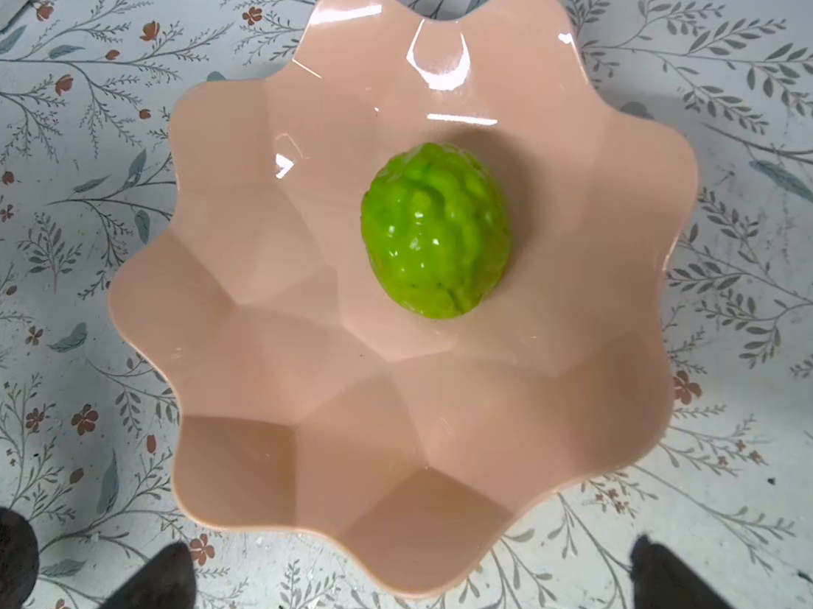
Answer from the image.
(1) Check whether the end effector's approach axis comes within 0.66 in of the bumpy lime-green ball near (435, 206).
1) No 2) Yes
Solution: 1)
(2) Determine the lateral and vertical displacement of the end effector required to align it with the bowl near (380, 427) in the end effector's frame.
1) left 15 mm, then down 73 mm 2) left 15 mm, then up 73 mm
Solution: 1)
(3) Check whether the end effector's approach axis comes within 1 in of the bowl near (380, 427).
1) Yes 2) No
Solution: 2)
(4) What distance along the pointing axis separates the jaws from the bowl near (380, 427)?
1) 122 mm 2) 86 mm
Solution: 1)
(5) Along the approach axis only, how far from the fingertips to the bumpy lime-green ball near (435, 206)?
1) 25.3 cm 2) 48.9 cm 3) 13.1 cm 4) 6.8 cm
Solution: 3)
